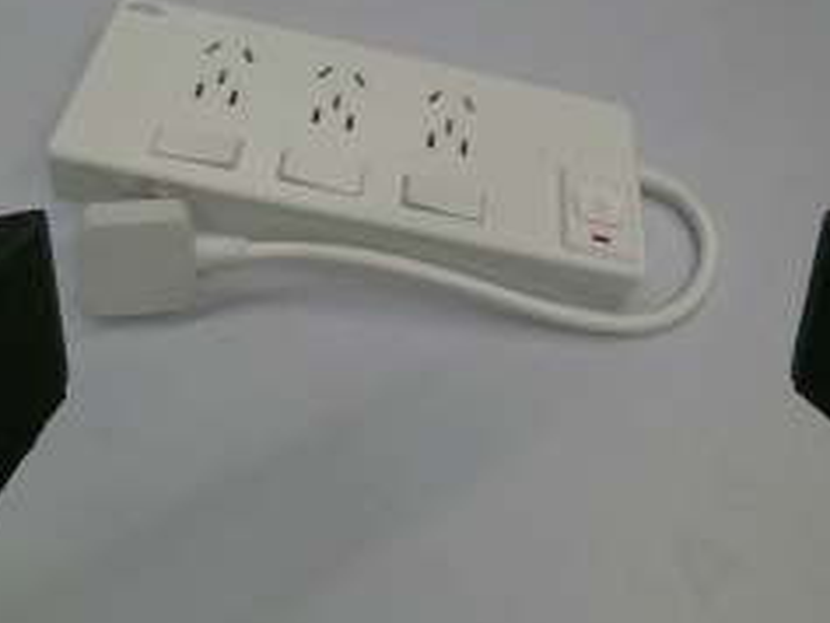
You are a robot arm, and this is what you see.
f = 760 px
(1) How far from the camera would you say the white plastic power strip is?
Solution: approximately 27.7 cm
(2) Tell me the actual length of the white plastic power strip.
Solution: approximately 21.0 cm
